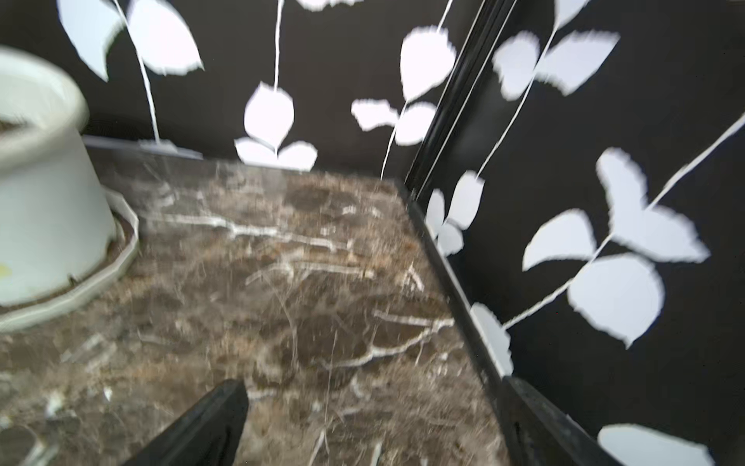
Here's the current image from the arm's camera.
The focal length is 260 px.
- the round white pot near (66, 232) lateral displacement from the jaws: 26 cm left.
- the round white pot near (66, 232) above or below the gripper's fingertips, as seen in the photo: Above.
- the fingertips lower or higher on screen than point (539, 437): Higher.
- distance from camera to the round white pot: 22 cm.
